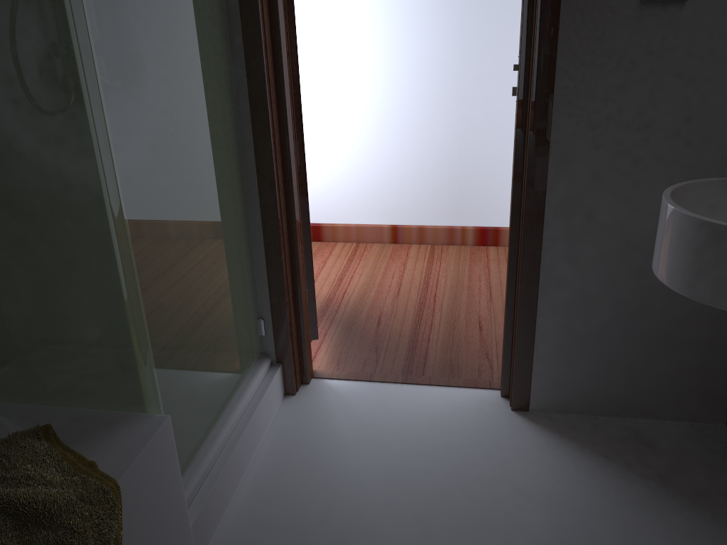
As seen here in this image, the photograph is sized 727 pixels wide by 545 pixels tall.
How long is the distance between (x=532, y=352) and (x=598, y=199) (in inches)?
20.8

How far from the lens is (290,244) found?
2.10 meters

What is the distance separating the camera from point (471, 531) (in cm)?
163

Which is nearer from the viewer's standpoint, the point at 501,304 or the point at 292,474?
the point at 292,474

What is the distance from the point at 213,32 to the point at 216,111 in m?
0.20

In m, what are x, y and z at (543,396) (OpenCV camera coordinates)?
(0.59, 0.41, 2.07)

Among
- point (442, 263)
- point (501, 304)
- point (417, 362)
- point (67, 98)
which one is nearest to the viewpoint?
point (67, 98)

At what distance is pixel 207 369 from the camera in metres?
1.72

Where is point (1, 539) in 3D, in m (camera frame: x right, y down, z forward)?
(-0.58, 0.43, 1.01)

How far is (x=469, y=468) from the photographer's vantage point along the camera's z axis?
1854mm

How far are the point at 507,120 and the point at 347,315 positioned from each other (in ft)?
4.48

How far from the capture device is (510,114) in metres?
3.26

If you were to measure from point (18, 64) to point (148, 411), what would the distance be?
0.75m

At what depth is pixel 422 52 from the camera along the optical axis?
3.22 meters

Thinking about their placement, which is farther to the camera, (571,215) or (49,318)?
(571,215)

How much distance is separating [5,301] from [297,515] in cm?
91

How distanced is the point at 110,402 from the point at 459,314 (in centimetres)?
168

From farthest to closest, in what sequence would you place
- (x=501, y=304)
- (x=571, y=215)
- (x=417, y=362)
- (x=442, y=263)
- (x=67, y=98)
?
(x=442, y=263) → (x=501, y=304) → (x=417, y=362) → (x=571, y=215) → (x=67, y=98)

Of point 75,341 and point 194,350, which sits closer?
point 75,341

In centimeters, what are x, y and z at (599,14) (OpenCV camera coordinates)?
(61, -66, 161)

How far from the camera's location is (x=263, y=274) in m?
2.07

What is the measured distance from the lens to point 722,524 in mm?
1623

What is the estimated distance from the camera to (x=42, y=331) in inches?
54.0
